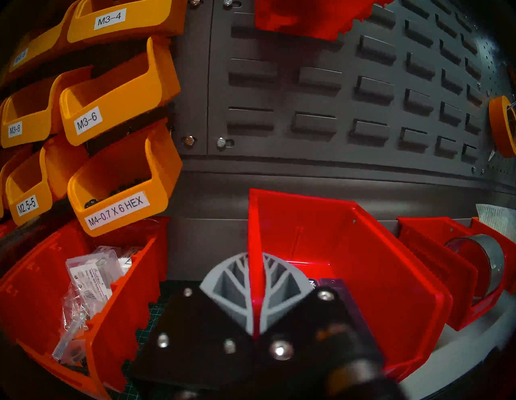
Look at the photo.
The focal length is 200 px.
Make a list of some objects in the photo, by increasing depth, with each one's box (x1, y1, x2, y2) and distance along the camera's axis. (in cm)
1. yellow plastic bin: [60, 36, 180, 146], 11.7 cm
2. white paper: [74, 106, 103, 135], 12.1 cm
3. white paper: [84, 191, 150, 230], 14.1 cm
4. clear plastic bag: [66, 250, 124, 317], 14.2 cm
5. yellow plastic bin: [68, 119, 182, 236], 20.2 cm

